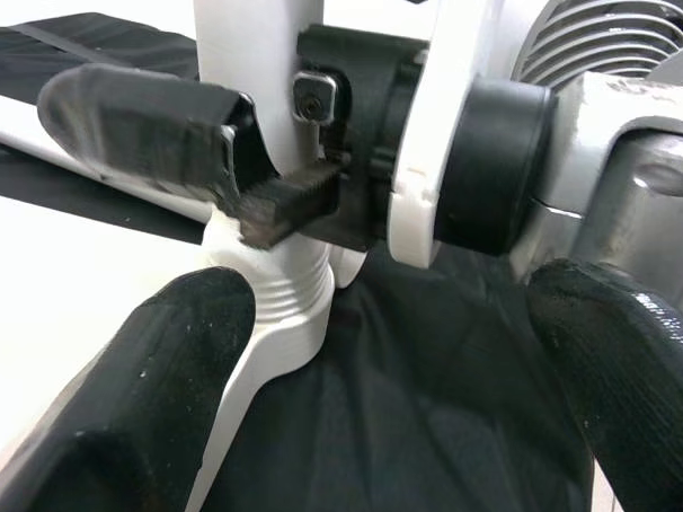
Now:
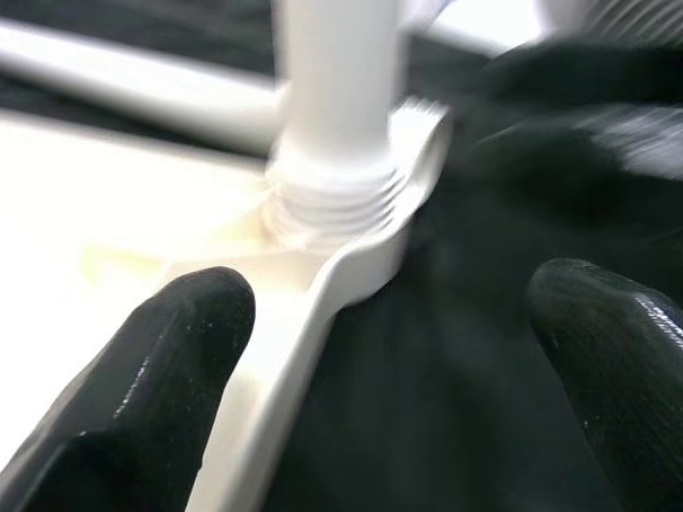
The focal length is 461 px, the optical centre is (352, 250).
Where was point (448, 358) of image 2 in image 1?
[368, 415]
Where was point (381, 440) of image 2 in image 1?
[300, 501]
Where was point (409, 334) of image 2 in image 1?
[333, 392]
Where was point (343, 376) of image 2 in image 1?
[266, 436]
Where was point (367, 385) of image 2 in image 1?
[290, 444]
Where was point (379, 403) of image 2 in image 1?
[300, 463]
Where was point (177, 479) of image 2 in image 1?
on the gripper
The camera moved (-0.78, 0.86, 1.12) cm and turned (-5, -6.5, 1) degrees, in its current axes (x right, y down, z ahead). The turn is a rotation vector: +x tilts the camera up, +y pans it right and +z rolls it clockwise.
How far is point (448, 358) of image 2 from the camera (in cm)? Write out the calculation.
Same point in image 1: (368, 415)
Lens distortion: small
Without the rotation = (368, 415) rotated by (5, 6.5, -1) degrees = (422, 372)
Disparity in x = 422 - 448 = -26 px
Pixels from centre = 422 - 352 = 70 px
Depth = (focal length * move right - pixels from centre * move ahead) / disparity = (461 * (-0.78) - 70 * 1.12) / (-26) = (-359.58 - 78.4) / (-26) = -437.98 / (-26) = 16.8 cm
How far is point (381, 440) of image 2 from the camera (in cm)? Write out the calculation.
Same point in image 1: (300, 501)
Lens distortion: small
Without the rotation = (300, 501) rotated by (5, 6.5, -1) degrees = (357, 450)
Disparity in x = 357 - 381 = -24 px
Pixels from centre = 357 - 352 = 5 px
Depth = (focal length * move right - pixels from centre * move ahead) / disparity = (461 * (-0.78) - 5 * 1.12) / (-24) = (-359.58 - 5.6) / (-24) = -365.18 / (-24) = 15.2 cm
